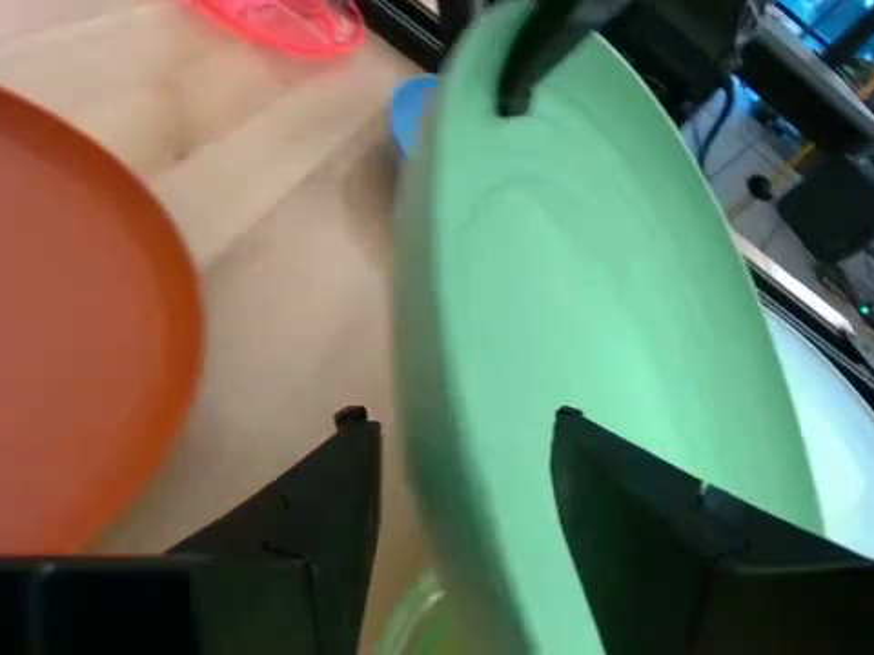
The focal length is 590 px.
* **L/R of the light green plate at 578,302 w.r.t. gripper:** right
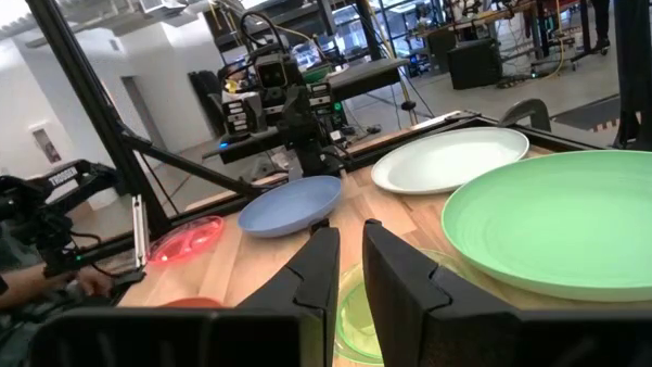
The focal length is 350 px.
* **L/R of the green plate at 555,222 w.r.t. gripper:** right
